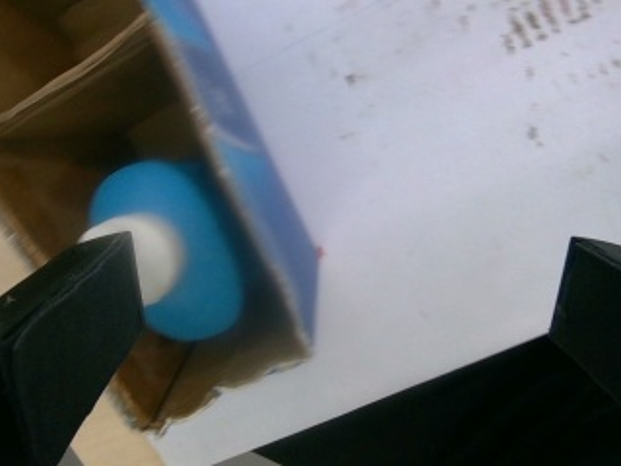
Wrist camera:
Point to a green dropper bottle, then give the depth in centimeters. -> green dropper bottle not found
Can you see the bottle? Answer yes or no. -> yes
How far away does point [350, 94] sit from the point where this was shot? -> 31.7 centimeters
